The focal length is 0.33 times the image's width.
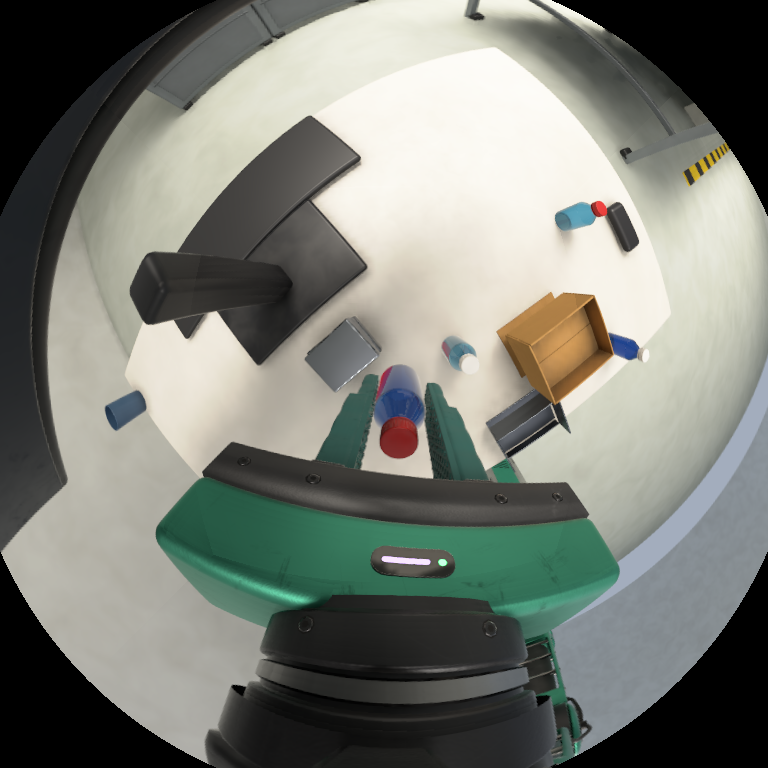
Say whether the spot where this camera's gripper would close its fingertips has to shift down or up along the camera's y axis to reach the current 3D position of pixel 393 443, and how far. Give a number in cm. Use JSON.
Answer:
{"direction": "down", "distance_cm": 2.9}

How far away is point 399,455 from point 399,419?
0.074 ft

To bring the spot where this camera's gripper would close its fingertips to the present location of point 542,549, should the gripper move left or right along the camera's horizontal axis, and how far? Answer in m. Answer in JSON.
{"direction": "right", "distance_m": 0.028}

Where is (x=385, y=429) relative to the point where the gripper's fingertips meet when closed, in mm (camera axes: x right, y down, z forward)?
(-13, 21, -58)

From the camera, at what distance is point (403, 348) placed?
0.40m

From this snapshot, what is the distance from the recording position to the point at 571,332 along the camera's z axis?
0.955 feet

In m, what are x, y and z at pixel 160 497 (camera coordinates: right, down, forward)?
(-1.459, 0.741, 1.068)

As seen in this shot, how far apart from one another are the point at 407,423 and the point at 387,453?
22 mm

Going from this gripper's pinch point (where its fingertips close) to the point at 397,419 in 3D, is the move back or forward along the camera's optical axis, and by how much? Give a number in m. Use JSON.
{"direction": "back", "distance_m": 0.051}

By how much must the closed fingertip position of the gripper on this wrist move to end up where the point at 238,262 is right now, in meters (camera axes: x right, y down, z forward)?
(-0.183, -0.148, 0.028)

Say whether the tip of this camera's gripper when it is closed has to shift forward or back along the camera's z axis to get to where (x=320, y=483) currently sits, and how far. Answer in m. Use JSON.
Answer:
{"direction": "back", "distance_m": 0.140}

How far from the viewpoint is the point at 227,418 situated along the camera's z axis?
0.48 m

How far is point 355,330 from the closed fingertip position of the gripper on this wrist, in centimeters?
16.1

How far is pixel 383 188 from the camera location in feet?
1.03

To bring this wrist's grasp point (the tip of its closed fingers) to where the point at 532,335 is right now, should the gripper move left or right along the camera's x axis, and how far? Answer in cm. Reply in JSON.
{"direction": "right", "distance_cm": 17.7}

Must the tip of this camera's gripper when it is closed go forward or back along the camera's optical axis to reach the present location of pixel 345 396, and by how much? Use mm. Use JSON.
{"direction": "forward", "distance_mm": 231}

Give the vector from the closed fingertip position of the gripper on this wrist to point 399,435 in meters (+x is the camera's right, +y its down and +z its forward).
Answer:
(-0.005, 0.024, -0.061)

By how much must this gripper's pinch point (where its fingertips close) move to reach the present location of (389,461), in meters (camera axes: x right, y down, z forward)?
(-0.003, 0.146, 0.273)

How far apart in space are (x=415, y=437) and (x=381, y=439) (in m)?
0.02

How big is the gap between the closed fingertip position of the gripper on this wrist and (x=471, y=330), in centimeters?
23.6
